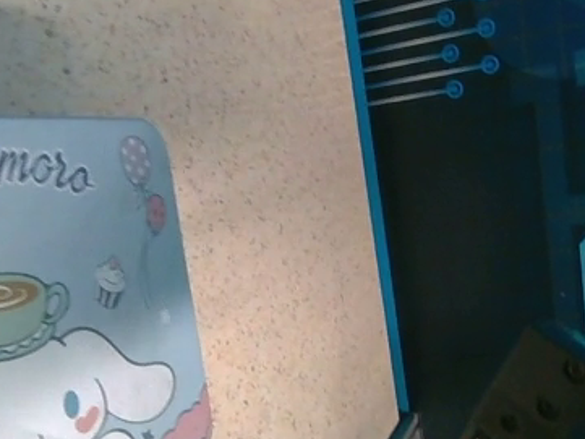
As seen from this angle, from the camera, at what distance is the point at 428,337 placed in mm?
719

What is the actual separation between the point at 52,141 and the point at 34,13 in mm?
127

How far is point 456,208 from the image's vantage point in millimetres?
684

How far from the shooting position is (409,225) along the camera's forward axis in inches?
27.91

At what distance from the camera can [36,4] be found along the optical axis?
288 millimetres

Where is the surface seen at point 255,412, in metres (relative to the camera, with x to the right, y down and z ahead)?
(-0.025, 0.128, 0.414)

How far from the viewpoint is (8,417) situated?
165mm

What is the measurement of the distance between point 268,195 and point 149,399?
10.31 inches

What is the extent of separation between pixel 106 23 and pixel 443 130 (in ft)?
1.424

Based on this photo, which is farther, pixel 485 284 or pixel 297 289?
pixel 485 284

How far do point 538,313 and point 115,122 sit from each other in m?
0.569

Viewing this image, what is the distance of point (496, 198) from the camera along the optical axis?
66.4 cm

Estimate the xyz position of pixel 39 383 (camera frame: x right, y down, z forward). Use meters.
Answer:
(-0.070, 0.045, 0.175)

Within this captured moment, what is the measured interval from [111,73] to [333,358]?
309 millimetres

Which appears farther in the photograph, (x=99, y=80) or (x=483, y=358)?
(x=483, y=358)

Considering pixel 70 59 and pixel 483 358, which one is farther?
pixel 483 358

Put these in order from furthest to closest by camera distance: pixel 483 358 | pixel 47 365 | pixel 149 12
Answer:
pixel 483 358 > pixel 149 12 > pixel 47 365

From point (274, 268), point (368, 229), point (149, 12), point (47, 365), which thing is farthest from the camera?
point (368, 229)

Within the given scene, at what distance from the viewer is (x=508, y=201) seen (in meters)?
0.659

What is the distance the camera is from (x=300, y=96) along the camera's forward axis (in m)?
0.528

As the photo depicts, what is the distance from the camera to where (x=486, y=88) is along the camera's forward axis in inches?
25.66

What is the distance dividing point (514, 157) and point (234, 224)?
36.3cm

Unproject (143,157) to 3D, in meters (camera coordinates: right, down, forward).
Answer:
(-0.051, -0.021, 0.224)
